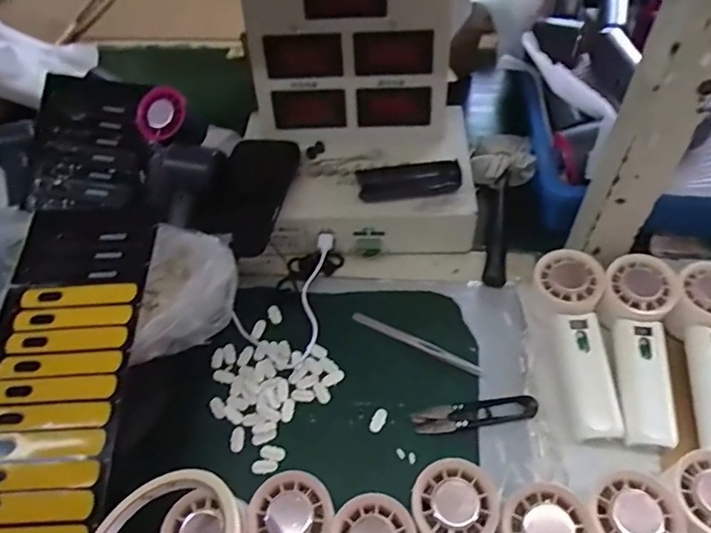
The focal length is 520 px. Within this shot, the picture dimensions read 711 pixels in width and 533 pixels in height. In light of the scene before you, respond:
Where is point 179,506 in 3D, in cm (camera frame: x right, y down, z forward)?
(-12.0, 16.4, 35.8)

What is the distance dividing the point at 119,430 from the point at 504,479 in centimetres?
28.8

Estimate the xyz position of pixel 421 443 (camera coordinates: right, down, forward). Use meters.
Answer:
(0.054, 0.145, 0.430)

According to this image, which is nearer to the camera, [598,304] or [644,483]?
[644,483]

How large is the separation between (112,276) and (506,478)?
353mm

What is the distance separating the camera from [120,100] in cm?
59.1

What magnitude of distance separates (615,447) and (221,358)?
34.0cm

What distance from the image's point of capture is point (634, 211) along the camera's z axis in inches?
16.86

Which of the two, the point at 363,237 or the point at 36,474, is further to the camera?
the point at 363,237

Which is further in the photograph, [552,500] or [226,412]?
[226,412]

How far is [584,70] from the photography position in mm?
554

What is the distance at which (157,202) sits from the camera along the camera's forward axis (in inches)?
20.18

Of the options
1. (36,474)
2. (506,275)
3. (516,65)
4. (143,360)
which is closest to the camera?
(36,474)

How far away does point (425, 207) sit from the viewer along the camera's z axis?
1.695ft

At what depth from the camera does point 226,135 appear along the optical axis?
24.79 inches

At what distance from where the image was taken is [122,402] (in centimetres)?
37.4

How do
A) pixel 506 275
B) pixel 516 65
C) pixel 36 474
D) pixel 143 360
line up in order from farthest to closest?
pixel 516 65, pixel 506 275, pixel 143 360, pixel 36 474

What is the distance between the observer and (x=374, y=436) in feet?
1.425

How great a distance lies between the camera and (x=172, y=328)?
1.328 feet

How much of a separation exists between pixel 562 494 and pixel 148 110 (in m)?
0.513

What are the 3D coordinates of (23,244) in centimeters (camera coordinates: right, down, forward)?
(-30.1, -2.0, 47.6)

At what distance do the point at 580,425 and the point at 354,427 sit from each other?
7.08 inches

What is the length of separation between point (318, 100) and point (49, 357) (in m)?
0.348
